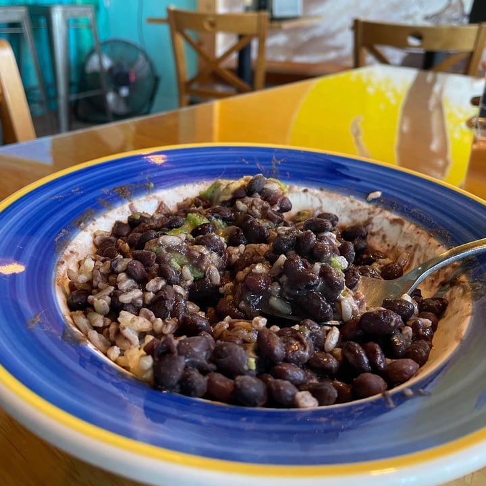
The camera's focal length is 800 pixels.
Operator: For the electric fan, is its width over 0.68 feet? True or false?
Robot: True.
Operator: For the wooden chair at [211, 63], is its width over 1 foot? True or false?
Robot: True.
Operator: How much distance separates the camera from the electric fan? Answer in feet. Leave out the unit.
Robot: 14.4
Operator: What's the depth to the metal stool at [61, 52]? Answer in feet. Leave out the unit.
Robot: 13.1
